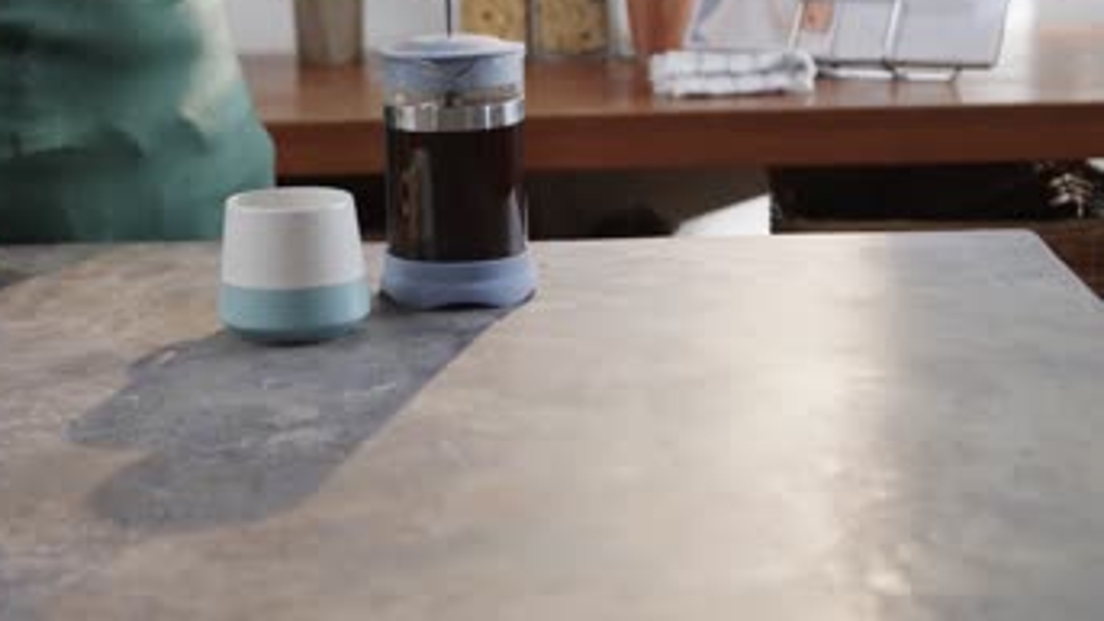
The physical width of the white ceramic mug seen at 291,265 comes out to 0.3 feet.
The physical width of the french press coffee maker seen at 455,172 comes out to 0.3 feet.
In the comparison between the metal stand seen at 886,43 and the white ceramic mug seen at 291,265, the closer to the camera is the white ceramic mug.
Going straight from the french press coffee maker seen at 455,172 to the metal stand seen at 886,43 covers 3.9 feet.
